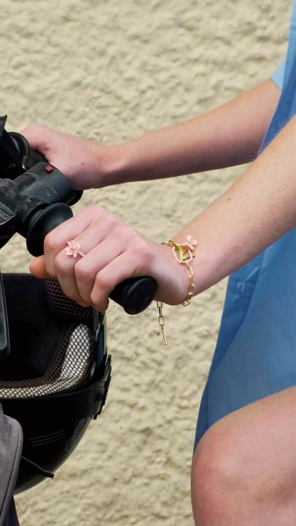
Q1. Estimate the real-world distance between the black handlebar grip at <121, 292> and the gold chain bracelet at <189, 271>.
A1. 3 inches

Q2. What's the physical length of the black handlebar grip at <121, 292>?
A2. 5 inches

